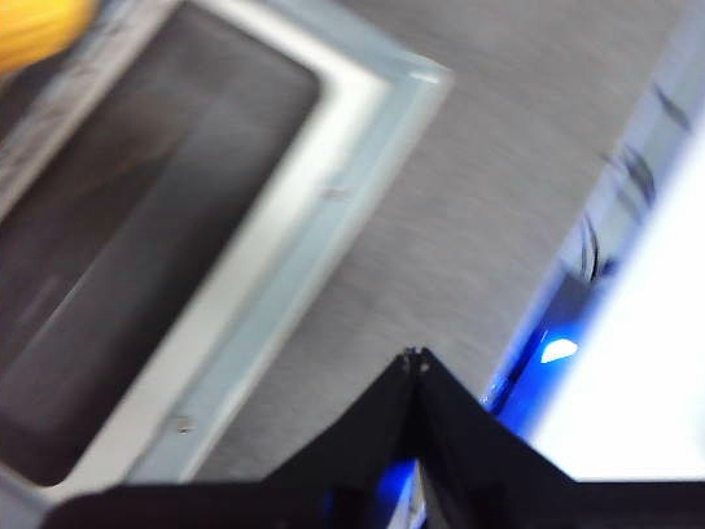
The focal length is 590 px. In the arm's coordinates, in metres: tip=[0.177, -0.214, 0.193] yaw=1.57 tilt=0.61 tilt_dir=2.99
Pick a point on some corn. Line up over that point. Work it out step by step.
Corn: pixel (30, 16)
Where the gripper would land: (381, 394)
Offset right in the image ≈ -0.152 m
Offset up in the image ≈ 0.154 m
Image right, in the arm's axes = (cos(yaw), sin(yaw)) = (cos(1.57), sin(1.57)) = (0.001, 1.000)
Image up, in the arm's axes = (-sin(yaw), cos(yaw)) = (-1.000, 0.001)
Move = offset right × image right + offset up × image up = -0.152 × (0.001, 1.000) + 0.154 × (-1.000, 0.001) = (-0.154, -0.152) m
New position = tip + move = (0.177, -0.214) + (-0.154, -0.152) = (0.023, -0.366) m
Length of the move = √((-0.154)² + (-0.152)²) = 0.216 m
Lined up before the move (within 0.02 m)? 0.216 ≥ 0.02, so no
